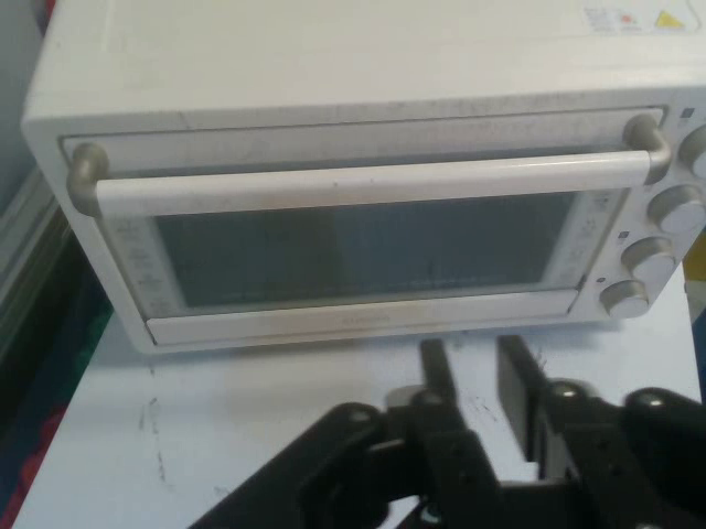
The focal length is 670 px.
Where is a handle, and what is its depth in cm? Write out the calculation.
Position in the image: (96, 195)
Opposite edges: (67, 182), (670, 152)
Apparent size = sqrt((670 - 67)^2 + (182 - 152)^2) = 604 px
Physical size ≈ 36.9 cm
Distance = focal length * physical size / apparent size = 670 * 36.9 / 604 = 40.9 cm
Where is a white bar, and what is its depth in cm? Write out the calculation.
Position in the image: (342, 319)
Opposite edges: (152, 334), (569, 304)
Apparent size = sqrt((569 - 152)^2 + (334 - 304)^2) = 418 px
Physical size ≈ 39.4 cm
Distance = focal length * physical size / apparent size = 670 * 39.4 / 418 = 63.2 cm
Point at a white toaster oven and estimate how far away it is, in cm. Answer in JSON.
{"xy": [511, 107], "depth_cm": 43.5}
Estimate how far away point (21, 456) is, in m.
0.817
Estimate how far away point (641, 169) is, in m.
0.416
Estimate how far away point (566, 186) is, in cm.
42.0
